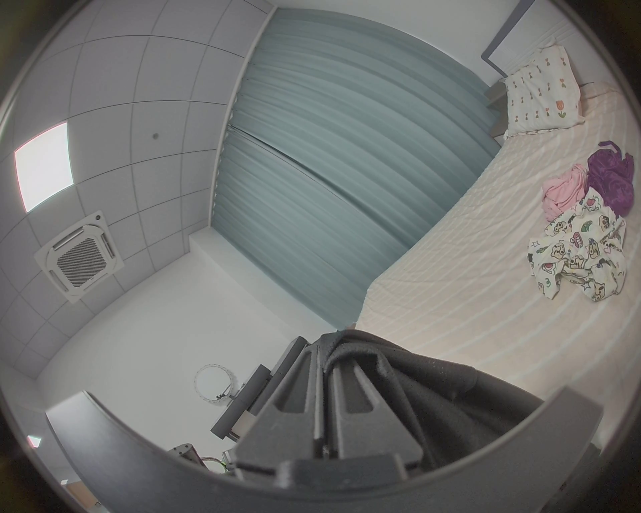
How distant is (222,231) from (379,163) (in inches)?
103.09

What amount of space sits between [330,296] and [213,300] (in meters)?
1.786

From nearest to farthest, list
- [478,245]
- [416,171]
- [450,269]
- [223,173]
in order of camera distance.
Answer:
1. [478,245]
2. [450,269]
3. [416,171]
4. [223,173]

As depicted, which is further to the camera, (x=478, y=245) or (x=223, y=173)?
(x=223, y=173)

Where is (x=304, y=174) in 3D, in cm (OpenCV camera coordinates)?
(-15.6, -84.0, 166.7)

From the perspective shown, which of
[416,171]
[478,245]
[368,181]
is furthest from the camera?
[368,181]

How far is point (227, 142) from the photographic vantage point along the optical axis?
183.8 cm

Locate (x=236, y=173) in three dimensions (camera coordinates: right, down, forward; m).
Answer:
(-1.105, -1.101, 2.022)

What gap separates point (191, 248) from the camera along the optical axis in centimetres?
260.3

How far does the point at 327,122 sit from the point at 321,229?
1.082m

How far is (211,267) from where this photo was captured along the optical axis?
252.6cm

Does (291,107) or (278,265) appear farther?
(278,265)

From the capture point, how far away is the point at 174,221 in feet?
6.627

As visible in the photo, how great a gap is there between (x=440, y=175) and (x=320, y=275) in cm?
172.8

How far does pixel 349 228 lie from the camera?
175.7 centimetres

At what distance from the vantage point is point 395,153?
1.238 meters

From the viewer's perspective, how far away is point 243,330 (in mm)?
2299

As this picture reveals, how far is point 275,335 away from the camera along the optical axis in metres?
2.463

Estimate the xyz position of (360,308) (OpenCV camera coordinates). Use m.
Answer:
(0.546, 0.695, 2.228)

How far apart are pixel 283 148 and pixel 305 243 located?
1101 mm

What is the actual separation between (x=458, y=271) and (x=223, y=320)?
2.732m

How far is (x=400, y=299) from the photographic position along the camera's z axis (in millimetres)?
926

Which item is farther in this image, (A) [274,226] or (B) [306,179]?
(A) [274,226]
